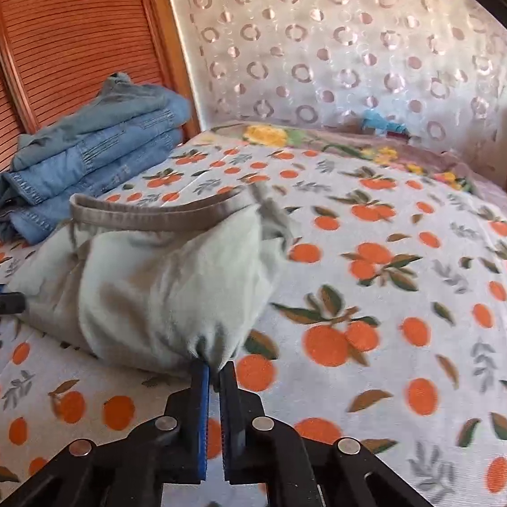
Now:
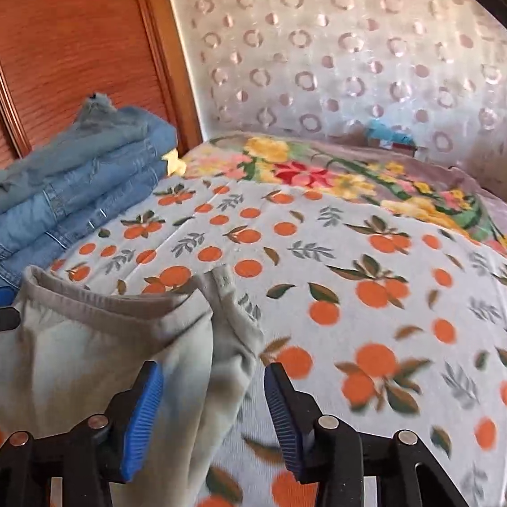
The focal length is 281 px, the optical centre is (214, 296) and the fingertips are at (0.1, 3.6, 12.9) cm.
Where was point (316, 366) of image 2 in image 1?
[325, 255]
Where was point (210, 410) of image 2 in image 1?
[259, 273]
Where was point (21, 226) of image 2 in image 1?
[54, 175]
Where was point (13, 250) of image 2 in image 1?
[45, 196]
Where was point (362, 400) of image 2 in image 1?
[367, 278]
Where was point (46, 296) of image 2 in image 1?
[95, 216]
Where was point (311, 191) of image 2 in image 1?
[310, 151]
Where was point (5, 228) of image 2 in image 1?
[39, 176]
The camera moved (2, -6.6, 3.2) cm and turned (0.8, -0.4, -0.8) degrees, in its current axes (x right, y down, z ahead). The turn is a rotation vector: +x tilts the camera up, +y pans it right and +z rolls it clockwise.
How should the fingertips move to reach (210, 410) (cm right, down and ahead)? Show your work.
Same point in image 1: (259, 273)
Lens distortion: small
Without the rotation = (259, 273) rotated by (-0.8, 0.4, 0.8) degrees = (261, 278)
Disparity in y = 278 - 410 = -132 px
Pixels from centre = 278 - 296 = -18 px
Depth = (focal length * move down - pixels from centre * move ahead) / disparity = (281 * (-6.6) - (-18) * 3.2) / (-132) = (-1854.6 - (-57.6)) / (-132) = -1797 / (-132) = 13.6 cm
Right of the camera: about -0.2 cm
Down from the camera: about 5.9 cm
Offset = (right, down, depth) - fingertips = (-0.2, 5.9, 13.6) - (0.1, 3.6, 12.9) = (-0.3, 2.3, 0.7) cm
Would the fingertips close on that exact spot? no
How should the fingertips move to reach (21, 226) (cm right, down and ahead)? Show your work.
Same point in image 1: (54, 175)
Lens distortion: too large to triangulate
Depth: about 23.1 cm
Right of the camera: about -19.9 cm
Down from the camera: about -7.2 cm
Offset = (right, down, depth) - fingertips = (-19.9, -7.2, 23.1) - (0.1, 3.6, 12.9) = (-20.0, -10.8, 10.2) cm
Would the fingertips close on that exact spot? no
